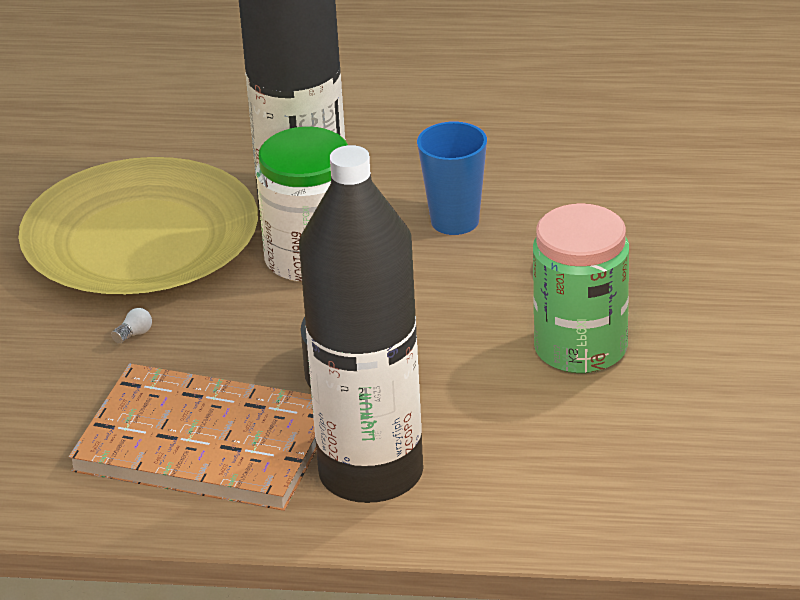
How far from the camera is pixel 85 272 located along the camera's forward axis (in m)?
2.25

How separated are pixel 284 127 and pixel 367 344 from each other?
1.331 ft

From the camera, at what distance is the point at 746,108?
243.4cm

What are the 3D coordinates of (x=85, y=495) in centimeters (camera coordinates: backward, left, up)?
(-200.3, 26.1, -16.2)

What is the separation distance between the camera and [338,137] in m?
2.20

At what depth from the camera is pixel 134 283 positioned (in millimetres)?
2225

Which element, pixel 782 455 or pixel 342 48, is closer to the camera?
pixel 782 455

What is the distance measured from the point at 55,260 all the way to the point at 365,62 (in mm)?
456

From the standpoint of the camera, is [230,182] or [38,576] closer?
[38,576]

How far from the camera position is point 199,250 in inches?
89.42

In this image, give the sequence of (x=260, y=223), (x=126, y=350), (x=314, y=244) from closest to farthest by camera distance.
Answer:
(x=314, y=244) < (x=126, y=350) < (x=260, y=223)

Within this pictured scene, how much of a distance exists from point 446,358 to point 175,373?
238 millimetres

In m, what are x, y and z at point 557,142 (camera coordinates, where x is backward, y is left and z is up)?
(-2.400, -0.157, 0.157)

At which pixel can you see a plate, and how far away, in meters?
(138, 225), 2.309 meters

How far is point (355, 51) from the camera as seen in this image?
2.56m

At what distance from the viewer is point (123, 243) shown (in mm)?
2286

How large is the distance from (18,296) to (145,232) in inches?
5.62

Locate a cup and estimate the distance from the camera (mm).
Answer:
[453, 174], 2229 mm

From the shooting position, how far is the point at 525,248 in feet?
7.41
